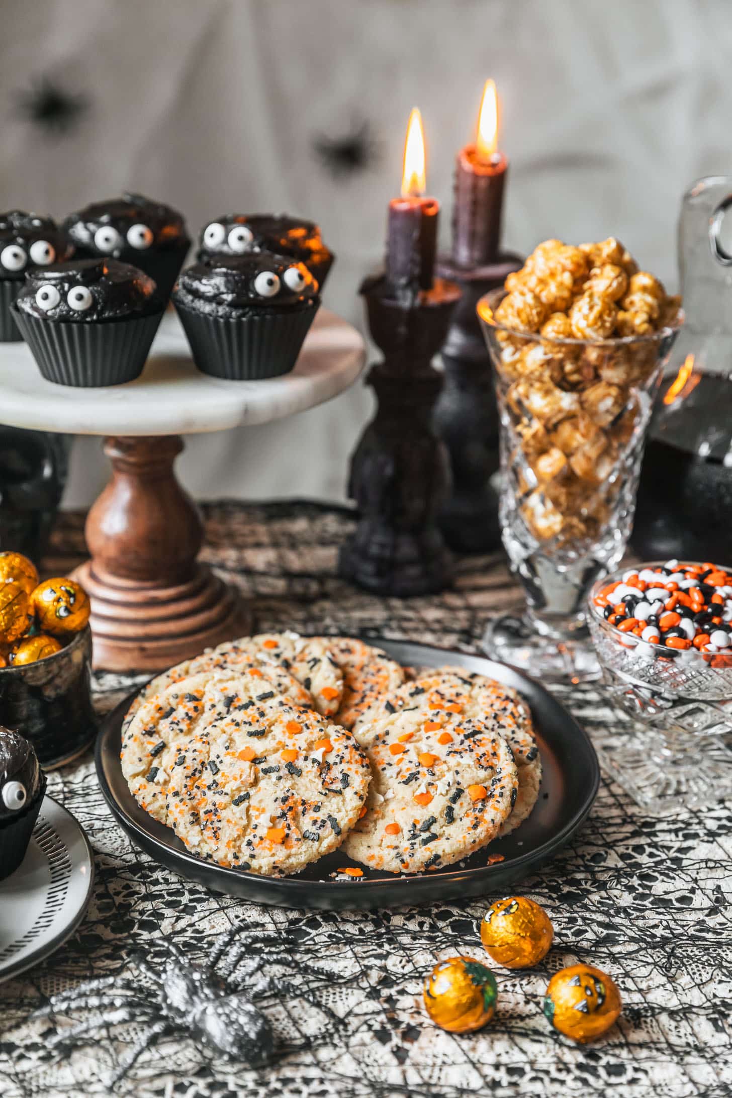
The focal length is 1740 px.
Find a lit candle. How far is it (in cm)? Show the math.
Location: (413, 219)
Edge pixels: (408, 290), (415, 108)
Apparent size = √((415 - 408)² + (290 - 108)²) = 182 px
True size ≈ 10.7 cm
Distance from the camera = focal length · true size / apparent size = 1740 · 10.7 / 182 = 102.3 cm
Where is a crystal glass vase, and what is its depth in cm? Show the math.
Location: (566, 478)
Edge pixels: (547, 678), (579, 339)
Apparent size = √((579 - 547)² + (678 - 339)²) = 341 px
True size ≈ 19.1 cm
Distance from the camera = focal length · true size / apparent size = 1740 · 19.1 / 341 = 97.5 cm
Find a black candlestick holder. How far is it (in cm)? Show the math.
Location: (402, 447)
Edge pixels: (393, 594), (410, 293)
Apparent size = √((410 - 393)² + (594 - 293)²) = 301 px
True size ≈ 18.7 cm
Distance from the camera = focal length · true size / apparent size = 1740 · 18.7 / 301 = 108.1 cm
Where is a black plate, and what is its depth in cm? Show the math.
Location: (391, 888)
Edge pixels: (141, 844), (597, 788)
Apparent size = √((597 - 141)² + (844 - 788)²) = 459 px
True size ≈ 21.9 cm
Distance from the camera = focal length · true size / apparent size = 1740 · 21.9 / 459 = 83.0 cm
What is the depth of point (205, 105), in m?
1.28
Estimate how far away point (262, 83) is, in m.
1.28
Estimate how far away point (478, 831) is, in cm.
81.1
